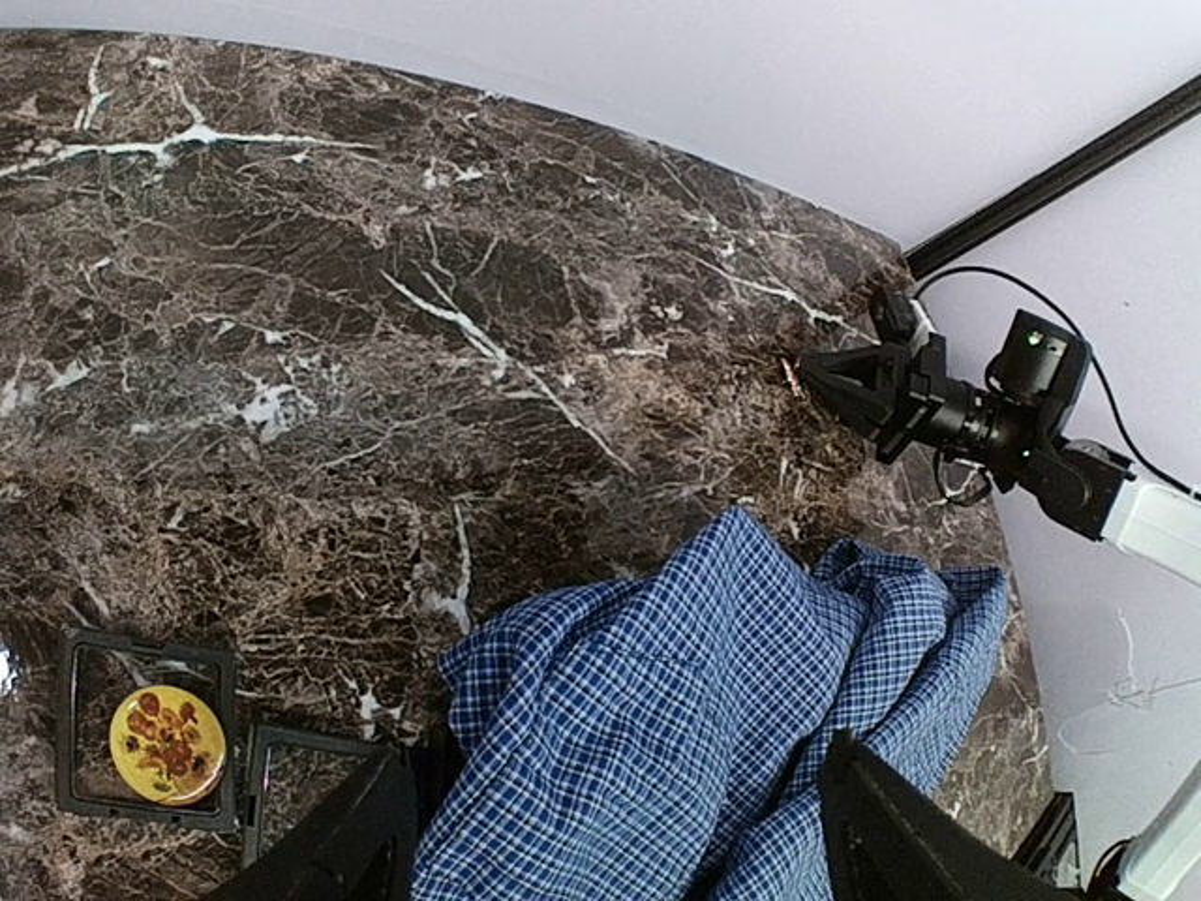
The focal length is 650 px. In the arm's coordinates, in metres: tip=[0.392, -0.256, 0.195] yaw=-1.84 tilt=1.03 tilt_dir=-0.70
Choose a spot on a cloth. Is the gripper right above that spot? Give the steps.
Cloth: pixel (644, 723)
Where the gripper would land: (357, 756)
Gap right in the picture ≈ 0.097 m
Gap up in the picture ≈ 0.017 m
Picture right, in the arm's axes = (cos(yaw), sin(yaw)) = (cos(-1.84), sin(-1.84)) = (-0.266, -0.964)
Picture up, in the arm's axes = (-sin(yaw), cos(yaw)) = (0.964, -0.266)
Move = gap right · picture right + gap up · picture up = 0.097 · (-0.266, -0.964) + 0.017 · (0.964, -0.266) = (-0.009, -0.098) m
Goal = tip + move = (0.392, -0.256) + (-0.009, -0.098) = (0.383, -0.354) m
Length of the move = √((-0.009)² + (-0.098)²) = 0.098 m
Lined up (within 0.02 m)? 0.098 ≥ 0.02, so no
